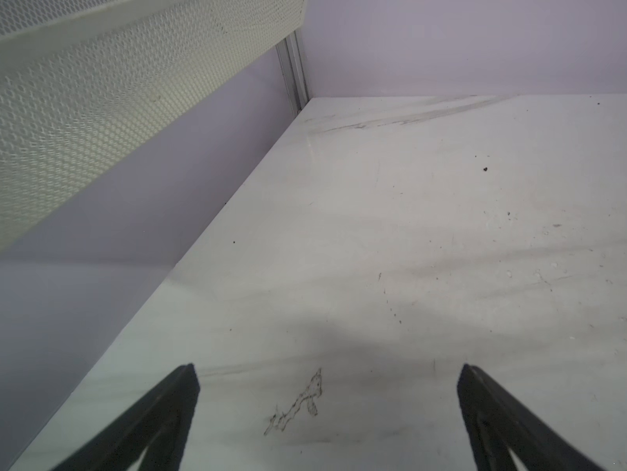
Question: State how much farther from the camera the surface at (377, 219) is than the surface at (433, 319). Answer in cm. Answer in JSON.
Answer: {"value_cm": 7.3}

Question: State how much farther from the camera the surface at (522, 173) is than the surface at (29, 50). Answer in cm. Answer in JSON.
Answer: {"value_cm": 15.7}

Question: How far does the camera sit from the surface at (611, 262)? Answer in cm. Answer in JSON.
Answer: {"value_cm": 17.7}

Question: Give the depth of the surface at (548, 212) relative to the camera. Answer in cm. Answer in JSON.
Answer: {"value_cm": 21.5}

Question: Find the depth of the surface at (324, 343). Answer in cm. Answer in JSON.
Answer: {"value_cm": 19.4}

